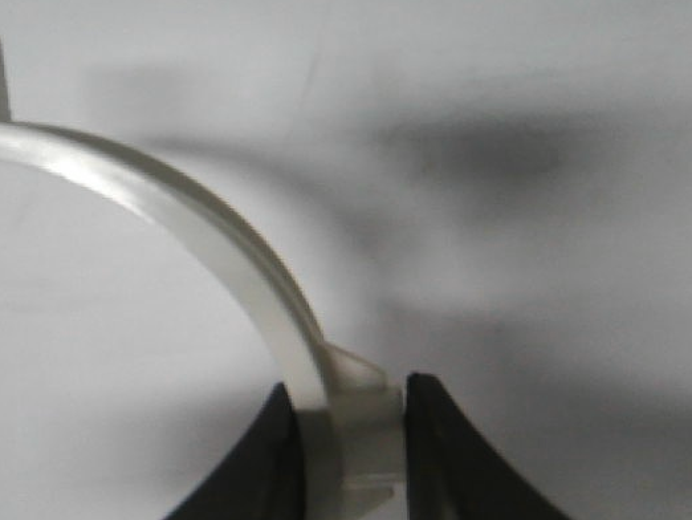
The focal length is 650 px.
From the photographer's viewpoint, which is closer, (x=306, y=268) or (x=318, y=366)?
(x=318, y=366)

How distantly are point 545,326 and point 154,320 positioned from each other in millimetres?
97

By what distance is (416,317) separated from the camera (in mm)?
163

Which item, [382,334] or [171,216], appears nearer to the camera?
[171,216]

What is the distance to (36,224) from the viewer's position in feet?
0.531

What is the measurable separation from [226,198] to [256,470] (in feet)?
0.294

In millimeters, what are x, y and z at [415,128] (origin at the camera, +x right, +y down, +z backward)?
(17, -32, -160)

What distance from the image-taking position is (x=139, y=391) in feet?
0.542

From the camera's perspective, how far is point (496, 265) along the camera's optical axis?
16.2 cm

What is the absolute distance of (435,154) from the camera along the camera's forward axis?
0.160 meters

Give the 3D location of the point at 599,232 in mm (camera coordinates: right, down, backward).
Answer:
(63, -7, -161)

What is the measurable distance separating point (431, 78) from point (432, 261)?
4.5cm

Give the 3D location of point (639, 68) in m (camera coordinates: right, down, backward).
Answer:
(0.071, -0.046, -0.158)

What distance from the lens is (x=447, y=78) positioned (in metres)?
0.159

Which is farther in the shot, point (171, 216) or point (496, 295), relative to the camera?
point (496, 295)

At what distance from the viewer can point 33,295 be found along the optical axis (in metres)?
0.163

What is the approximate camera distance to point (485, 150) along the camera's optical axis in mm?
160

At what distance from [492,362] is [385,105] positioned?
6.9cm

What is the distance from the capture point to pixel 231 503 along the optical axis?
0.251 feet

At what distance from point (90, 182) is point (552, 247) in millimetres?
109

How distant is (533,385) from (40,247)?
12.7 cm
